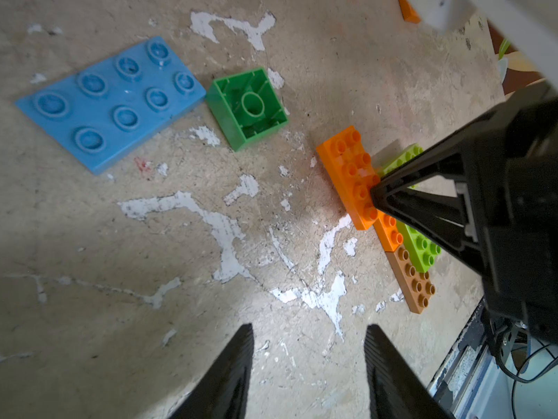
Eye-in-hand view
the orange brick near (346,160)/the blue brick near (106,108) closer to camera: blue brick
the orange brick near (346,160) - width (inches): 1.2
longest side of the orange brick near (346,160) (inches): 2.4
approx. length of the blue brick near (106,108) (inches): 2.5
